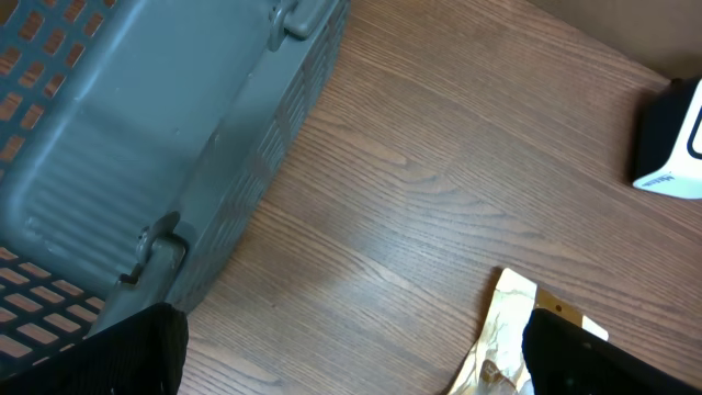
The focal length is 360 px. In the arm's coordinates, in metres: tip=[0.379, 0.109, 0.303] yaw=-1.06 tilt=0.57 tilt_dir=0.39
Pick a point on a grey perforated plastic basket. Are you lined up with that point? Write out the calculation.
Grey perforated plastic basket: pixel (159, 89)
Where the gripper would land: (329, 257)
Offset right in the picture ≈ -0.191 m
Offset up in the picture ≈ 0.183 m
Picture right, in the arm's axes = (cos(yaw), sin(yaw)) = (cos(-1.06), sin(-1.06)) = (0.489, -0.872)
Picture up, in the arm's axes = (-sin(yaw), cos(yaw)) = (0.872, 0.489)
Move = offset right × picture right + offset up × picture up = -0.191 × (0.489, -0.872) + 0.183 × (0.872, 0.489) = (0.066, 0.256) m
Target = tip + move = (0.379, 0.109) + (0.066, 0.256) = (0.445, 0.365) m
Length of the move = √(0.066² + 0.256²) = 0.264 m
Lined up (within 0.02 m)? 0.264 ≥ 0.02, so no
